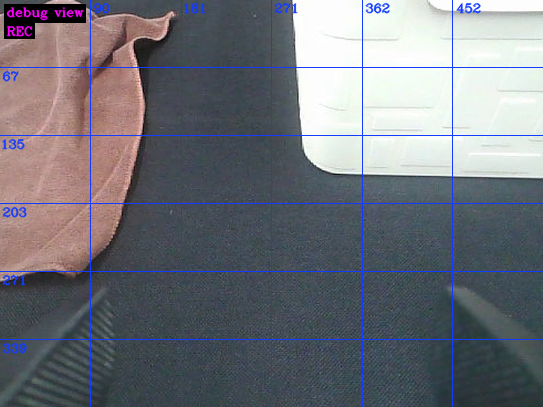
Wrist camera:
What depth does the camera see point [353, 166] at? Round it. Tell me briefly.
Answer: I'd estimate 43 centimeters.
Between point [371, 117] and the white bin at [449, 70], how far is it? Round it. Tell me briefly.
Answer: Estimated: 6 centimeters.
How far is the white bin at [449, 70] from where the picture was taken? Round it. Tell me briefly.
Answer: Roughly 34 centimeters from the viewpoint.
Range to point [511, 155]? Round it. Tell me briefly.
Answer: 40 centimeters, roughly.
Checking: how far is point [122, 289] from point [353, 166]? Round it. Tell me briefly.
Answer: roughly 20 centimeters
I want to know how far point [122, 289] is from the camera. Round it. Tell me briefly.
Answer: Approximately 40 centimeters.
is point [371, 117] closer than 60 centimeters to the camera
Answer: yes
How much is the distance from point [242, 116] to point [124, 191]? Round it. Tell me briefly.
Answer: I get 13 centimeters.
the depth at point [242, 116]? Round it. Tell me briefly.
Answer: Looks like 49 centimeters.
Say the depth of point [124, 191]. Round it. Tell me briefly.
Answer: About 44 centimeters.
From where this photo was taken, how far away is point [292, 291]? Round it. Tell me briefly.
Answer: It's 39 centimeters away.
